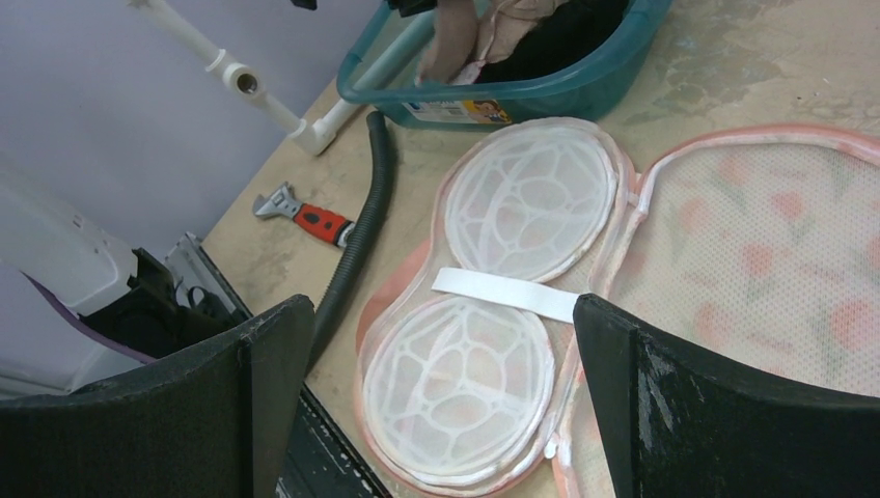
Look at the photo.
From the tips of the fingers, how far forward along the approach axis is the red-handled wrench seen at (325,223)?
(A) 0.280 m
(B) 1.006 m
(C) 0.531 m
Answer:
(A)
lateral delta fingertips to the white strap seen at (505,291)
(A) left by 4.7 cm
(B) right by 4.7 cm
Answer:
(B)
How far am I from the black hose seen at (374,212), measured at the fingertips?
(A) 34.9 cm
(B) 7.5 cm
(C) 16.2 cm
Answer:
(A)
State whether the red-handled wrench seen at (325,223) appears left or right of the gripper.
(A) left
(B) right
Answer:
(A)
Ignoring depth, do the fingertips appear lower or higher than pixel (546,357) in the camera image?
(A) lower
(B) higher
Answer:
(B)
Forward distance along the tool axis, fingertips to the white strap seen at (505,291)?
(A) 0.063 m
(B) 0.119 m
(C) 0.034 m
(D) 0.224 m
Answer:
(B)
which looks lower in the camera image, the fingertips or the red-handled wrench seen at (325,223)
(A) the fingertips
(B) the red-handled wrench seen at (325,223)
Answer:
(A)
